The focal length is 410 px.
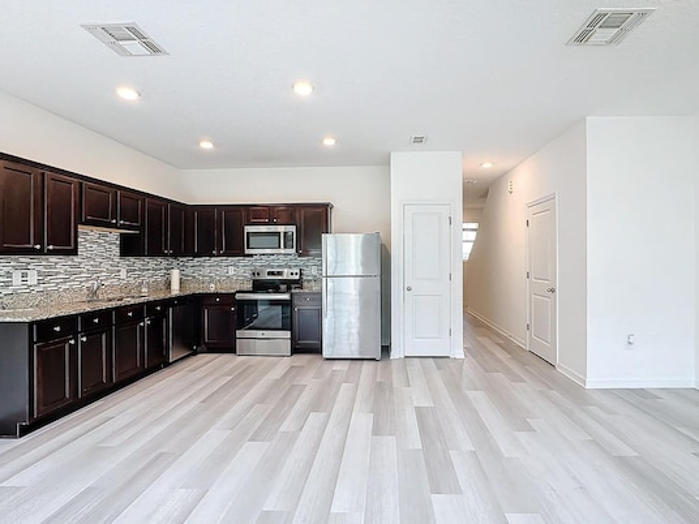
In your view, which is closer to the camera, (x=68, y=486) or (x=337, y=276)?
(x=68, y=486)

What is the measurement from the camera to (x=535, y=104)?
3626 mm

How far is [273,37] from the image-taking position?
8.46ft

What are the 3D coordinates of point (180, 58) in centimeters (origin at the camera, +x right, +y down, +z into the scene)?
(-117, -142, 289)

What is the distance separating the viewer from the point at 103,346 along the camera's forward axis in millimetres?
3971

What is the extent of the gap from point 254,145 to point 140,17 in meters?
2.70

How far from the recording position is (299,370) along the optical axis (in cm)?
492

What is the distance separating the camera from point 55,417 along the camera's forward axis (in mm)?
3487

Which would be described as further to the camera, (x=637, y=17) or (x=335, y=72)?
(x=335, y=72)

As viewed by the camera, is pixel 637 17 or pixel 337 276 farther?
pixel 337 276

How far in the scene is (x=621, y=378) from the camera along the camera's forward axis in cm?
398

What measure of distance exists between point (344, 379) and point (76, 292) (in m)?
2.94

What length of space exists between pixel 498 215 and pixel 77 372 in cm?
644

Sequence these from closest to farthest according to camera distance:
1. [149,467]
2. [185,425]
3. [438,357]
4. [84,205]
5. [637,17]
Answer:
[637,17], [149,467], [185,425], [84,205], [438,357]

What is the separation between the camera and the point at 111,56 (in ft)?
9.51

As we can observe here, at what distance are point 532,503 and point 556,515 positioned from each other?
127mm

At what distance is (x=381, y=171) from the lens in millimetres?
6239

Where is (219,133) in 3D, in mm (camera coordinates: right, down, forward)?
(-1444, -1445, 4646)

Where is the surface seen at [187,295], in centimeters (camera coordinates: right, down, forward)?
(-213, 44, 556)

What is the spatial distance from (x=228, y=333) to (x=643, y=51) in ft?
17.9

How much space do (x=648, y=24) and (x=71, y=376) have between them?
16.1 feet

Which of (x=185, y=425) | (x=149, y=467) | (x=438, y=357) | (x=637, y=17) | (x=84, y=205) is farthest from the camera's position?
(x=438, y=357)

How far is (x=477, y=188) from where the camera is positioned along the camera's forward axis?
26.2 feet
